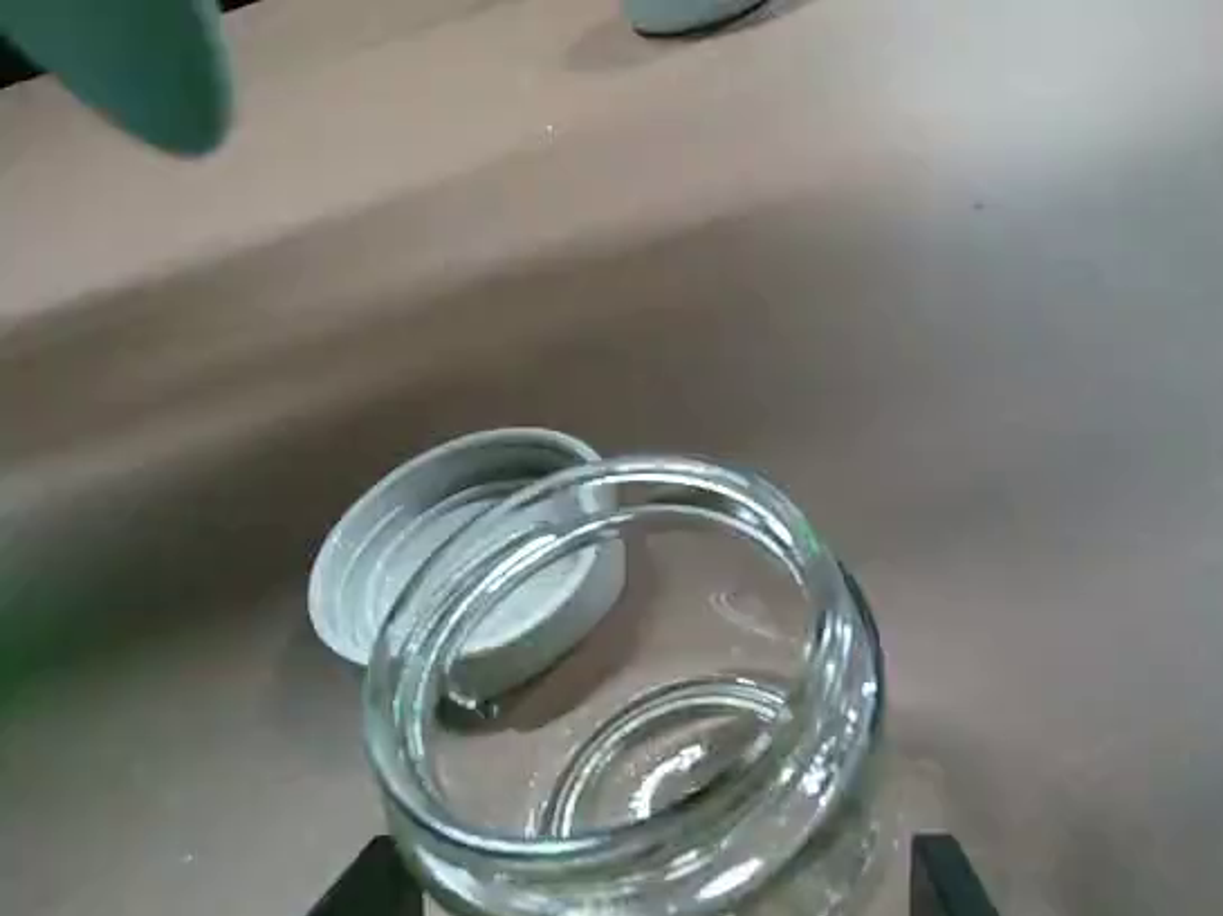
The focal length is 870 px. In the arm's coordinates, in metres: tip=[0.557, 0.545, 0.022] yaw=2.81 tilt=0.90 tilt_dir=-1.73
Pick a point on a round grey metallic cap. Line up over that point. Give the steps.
Round grey metallic cap: pixel (371, 562)
Spot straight below the gripper: (702, 893)
Error right in the picture ~ -0.096 m
Error up in the picture ~ 0.099 m
Picture right, in the arm's axes = (cos(yaw), sin(yaw)) = (cos(2.81), sin(2.81)) = (-0.946, 0.326)
Picture up, in the arm's axes = (-sin(yaw), cos(yaw)) = (-0.326, -0.946)
Move = error right * picture right + error up * picture up = -0.096 * (-0.946, 0.326) + 0.099 * (-0.326, -0.946) = (0.059, -0.125) m
New position = tip + move = (0.557, 0.545) + (0.059, -0.125) = (0.616, 0.420) m
Distance to move = sqrt(0.059**2 + (-0.125)**2) = 0.138 m
Already lined up (within 0.02 m)? 0.138 >= 0.02, so no
